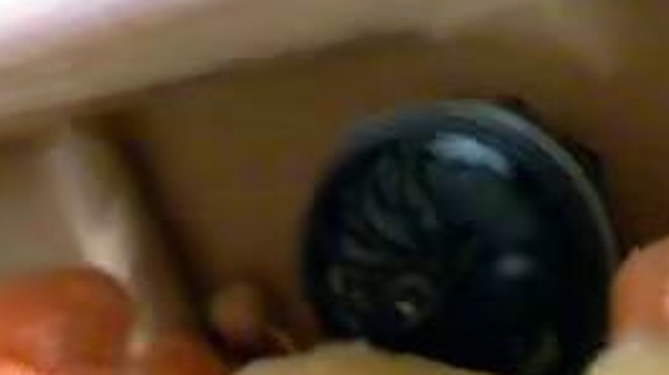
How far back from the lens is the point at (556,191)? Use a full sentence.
The point at (556,191) has a depth from the camera of 11.7 cm.
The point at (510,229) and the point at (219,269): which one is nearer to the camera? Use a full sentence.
Of the point at (510,229) and the point at (219,269), the shallower in depth is the point at (510,229).
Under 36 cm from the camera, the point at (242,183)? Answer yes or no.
Yes.
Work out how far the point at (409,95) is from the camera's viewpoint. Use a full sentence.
The z-distance from the camera to the point at (409,95) is 14.9 cm.
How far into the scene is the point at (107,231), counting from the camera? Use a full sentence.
Along the camera's viewing axis, the point at (107,231) is 17.3 cm out.
